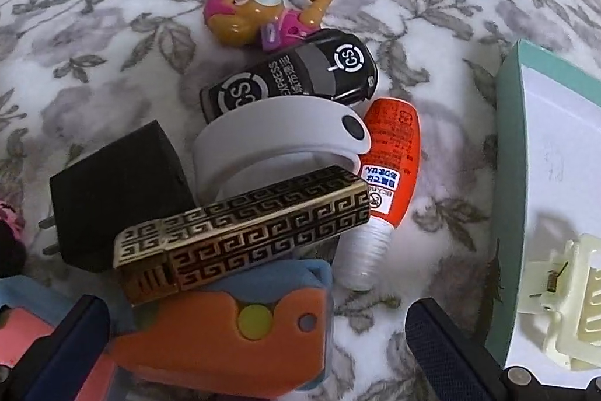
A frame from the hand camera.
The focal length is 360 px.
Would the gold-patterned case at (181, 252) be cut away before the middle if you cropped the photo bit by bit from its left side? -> yes
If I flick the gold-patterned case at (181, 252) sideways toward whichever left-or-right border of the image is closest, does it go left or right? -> left
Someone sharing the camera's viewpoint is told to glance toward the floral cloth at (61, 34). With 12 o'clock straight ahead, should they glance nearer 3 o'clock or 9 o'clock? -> 9 o'clock
